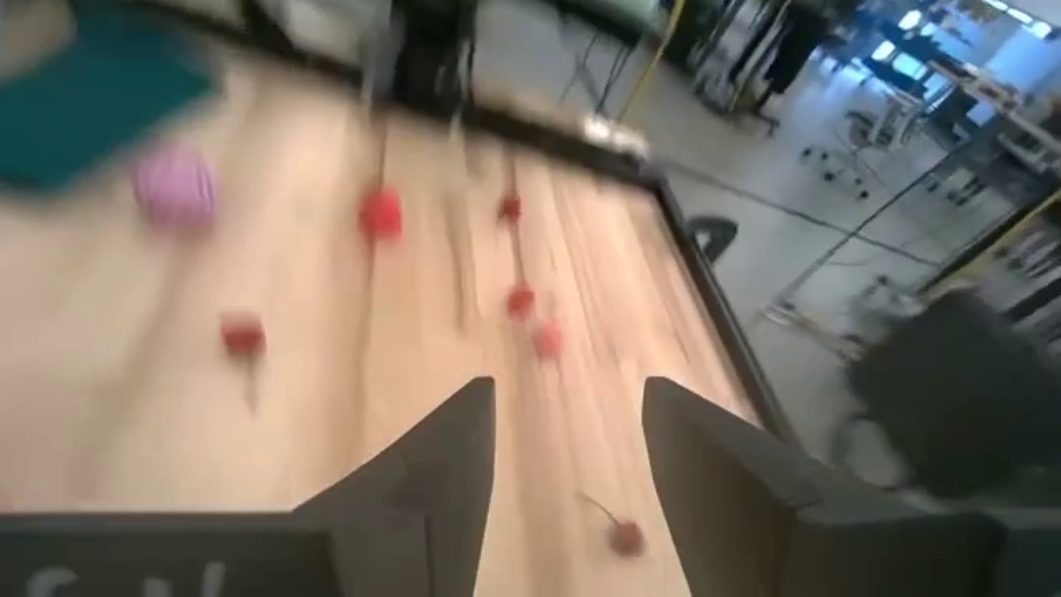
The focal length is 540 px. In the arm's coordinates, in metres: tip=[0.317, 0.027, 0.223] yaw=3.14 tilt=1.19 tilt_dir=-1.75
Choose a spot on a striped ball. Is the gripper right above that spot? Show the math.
Striped ball: at (174, 184)
Spot straight below the gripper: below the image
Gap right in the image ≈ -0.193 m
Gap up in the image ≈ 0.263 m
Image right, in the arm's axes = (cos(yaw), sin(yaw)) = (cos(3.14), sin(3.14)) = (-1.000, 0.002)
Image up, in the arm's axes = (-sin(yaw), cos(yaw)) = (-0.002, -1.000)
Move = gap right · image right + gap up · image up = -0.193 · (-1.000, 0.002) + 0.263 · (-0.002, -1.000) = (0.192, -0.263) m
New position = tip + move = (0.317, 0.027) + (0.192, -0.263) = (0.509, -0.236) m
Distance to move = √(0.192² + (-0.263)²) = 0.326 m
Lined up (within 0.02 m)? 0.326 ≥ 0.02, so no
